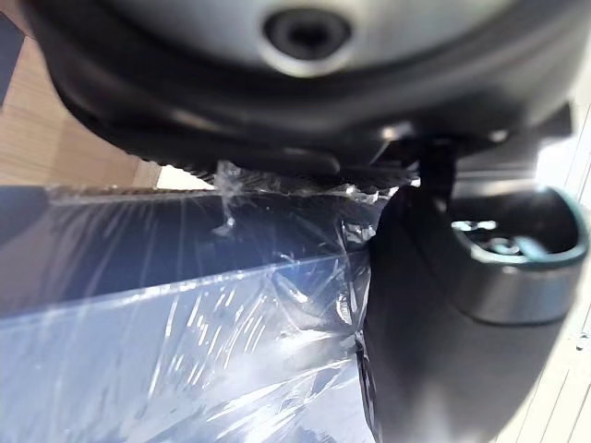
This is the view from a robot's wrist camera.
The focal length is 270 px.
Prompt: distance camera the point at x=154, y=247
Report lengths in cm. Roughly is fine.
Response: 6 centimetres

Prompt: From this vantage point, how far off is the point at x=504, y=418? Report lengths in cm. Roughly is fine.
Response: 6 centimetres

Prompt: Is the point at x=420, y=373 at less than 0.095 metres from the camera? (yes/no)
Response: yes

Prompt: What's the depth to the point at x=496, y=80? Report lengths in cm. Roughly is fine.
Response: 4 centimetres

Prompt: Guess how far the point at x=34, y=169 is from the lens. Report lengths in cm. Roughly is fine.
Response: 53 centimetres

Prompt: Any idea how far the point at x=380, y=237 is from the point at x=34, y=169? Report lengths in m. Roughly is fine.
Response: 0.73 metres

